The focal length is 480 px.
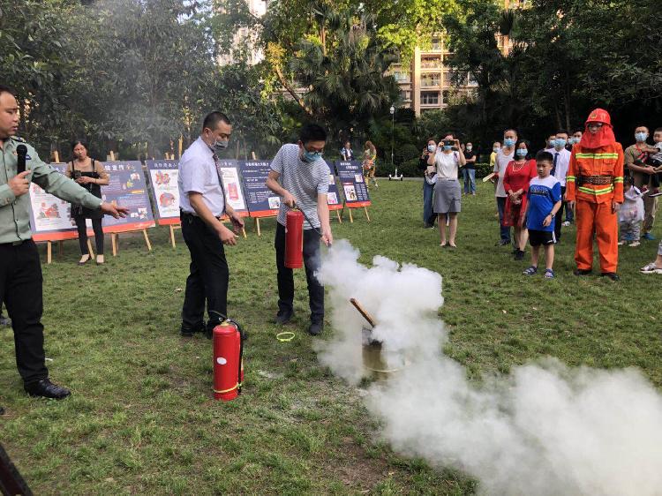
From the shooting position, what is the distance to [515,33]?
30.1 m

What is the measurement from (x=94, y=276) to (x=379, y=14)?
98.1 feet

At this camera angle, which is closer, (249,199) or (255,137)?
(249,199)

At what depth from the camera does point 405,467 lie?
2932 millimetres

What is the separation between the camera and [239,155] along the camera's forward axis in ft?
67.4

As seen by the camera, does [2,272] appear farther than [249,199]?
No

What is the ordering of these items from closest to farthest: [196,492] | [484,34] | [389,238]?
[196,492] < [389,238] < [484,34]

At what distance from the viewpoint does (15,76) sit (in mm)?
8477

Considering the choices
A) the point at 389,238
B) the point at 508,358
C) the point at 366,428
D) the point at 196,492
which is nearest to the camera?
the point at 196,492

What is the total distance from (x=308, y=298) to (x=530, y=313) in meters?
2.78

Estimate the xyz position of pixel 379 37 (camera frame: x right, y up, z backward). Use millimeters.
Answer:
(3148, 13776, -31375)

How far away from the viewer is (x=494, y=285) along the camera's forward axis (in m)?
6.85

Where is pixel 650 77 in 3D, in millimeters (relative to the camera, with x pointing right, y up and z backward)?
(12627, 6740, -18922)

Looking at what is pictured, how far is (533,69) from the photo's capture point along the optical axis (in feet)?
93.4

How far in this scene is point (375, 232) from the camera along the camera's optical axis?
11.1 meters

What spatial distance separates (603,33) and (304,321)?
2428 centimetres

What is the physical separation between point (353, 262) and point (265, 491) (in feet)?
8.29

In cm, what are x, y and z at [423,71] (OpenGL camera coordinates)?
(1354, 2585, -7038)

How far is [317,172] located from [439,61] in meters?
71.7

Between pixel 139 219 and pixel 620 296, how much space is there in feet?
28.6

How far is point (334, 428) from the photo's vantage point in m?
3.33

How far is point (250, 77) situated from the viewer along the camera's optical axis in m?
15.9

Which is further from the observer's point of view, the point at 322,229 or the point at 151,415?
the point at 322,229
